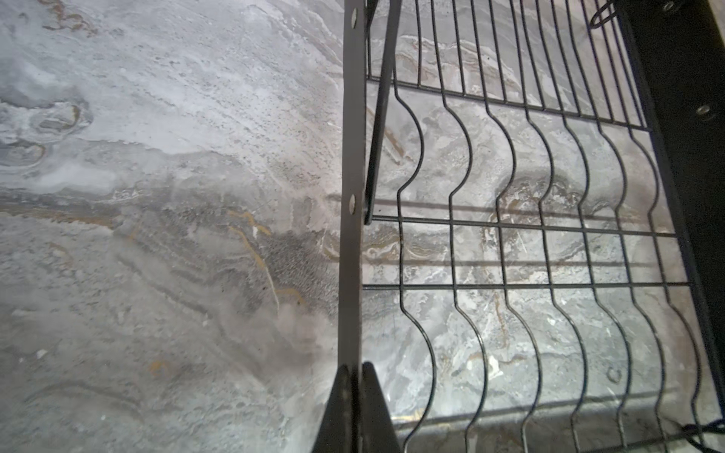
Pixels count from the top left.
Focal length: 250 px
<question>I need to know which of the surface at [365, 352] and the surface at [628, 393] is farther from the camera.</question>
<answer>the surface at [628, 393]</answer>
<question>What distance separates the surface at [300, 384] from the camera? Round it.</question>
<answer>~6 inches</answer>
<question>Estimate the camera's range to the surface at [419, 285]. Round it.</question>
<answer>~7 inches</answer>
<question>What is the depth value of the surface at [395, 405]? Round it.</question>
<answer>~6 inches</answer>
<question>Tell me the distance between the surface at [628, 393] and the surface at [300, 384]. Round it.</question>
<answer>~10 inches</answer>
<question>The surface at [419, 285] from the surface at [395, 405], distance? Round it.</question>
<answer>~3 inches</answer>
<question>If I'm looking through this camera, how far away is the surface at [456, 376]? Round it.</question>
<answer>~7 inches</answer>
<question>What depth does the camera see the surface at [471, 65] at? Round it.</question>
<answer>~9 inches</answer>
